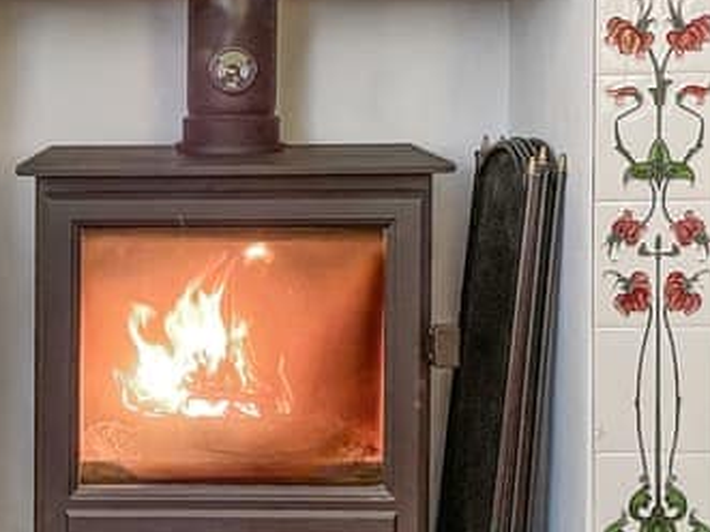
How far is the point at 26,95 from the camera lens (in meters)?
2.63

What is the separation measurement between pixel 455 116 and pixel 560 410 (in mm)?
568

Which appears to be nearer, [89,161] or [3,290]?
[89,161]

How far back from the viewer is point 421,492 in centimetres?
221

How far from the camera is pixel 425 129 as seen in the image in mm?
2676

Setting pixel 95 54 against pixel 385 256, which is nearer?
pixel 385 256

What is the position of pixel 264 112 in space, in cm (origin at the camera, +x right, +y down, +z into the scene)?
(-13, -22, 237)

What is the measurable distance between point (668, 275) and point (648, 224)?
0.07 m

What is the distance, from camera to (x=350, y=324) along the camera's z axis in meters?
2.25

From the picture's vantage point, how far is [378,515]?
2.21m

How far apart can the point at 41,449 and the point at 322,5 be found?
89 centimetres

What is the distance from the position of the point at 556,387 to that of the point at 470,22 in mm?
650

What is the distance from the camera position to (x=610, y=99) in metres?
2.20

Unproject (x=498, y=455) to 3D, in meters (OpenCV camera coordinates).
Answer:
(0.20, 0.26, 2.31)

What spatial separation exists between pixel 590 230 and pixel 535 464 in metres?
0.35

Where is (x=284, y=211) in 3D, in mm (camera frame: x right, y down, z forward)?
(-94, -73, 2180)

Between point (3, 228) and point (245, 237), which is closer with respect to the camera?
point (245, 237)

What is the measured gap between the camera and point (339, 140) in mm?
2670

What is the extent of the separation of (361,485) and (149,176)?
51cm

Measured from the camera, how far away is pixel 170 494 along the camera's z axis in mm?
2216

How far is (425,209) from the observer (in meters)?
2.18
